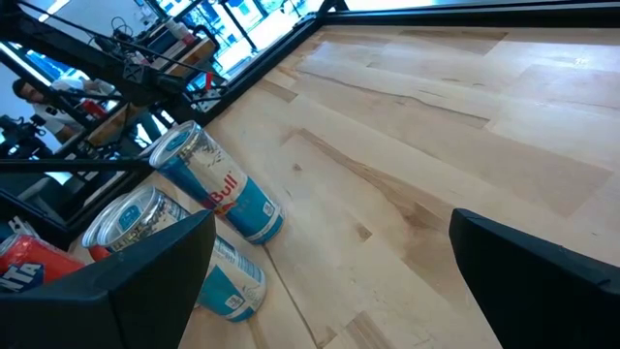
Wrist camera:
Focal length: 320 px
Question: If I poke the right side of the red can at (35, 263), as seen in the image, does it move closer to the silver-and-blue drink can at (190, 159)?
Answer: no

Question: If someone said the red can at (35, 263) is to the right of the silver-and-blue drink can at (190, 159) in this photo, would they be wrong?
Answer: yes

